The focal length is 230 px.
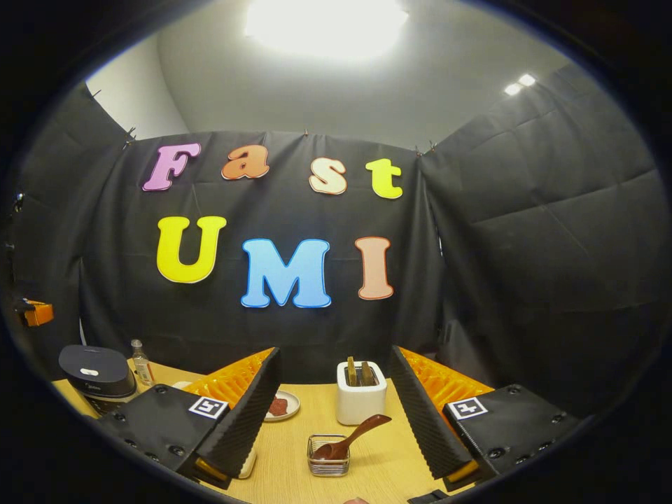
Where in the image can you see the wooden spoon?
(352, 437)

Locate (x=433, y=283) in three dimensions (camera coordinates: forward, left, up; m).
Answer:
(1.015, -0.474, -0.170)

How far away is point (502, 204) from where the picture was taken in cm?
70.7

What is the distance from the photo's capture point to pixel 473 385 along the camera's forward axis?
3.15 inches

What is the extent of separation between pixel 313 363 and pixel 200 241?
0.773 metres

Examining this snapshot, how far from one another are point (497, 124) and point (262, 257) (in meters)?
1.299

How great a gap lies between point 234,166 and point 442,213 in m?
1.127

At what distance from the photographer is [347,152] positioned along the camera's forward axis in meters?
1.234

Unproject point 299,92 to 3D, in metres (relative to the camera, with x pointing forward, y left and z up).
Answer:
(1.660, 0.368, 1.786)

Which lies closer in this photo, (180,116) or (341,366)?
(341,366)

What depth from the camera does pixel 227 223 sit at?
921mm

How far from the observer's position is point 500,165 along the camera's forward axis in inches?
27.77

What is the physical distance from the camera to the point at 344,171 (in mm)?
1171

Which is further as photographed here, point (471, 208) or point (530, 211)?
point (471, 208)

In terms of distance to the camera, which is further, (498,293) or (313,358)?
(313,358)

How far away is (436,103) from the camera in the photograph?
1.460m

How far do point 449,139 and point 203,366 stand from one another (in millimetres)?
1805

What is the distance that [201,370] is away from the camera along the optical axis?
706 millimetres
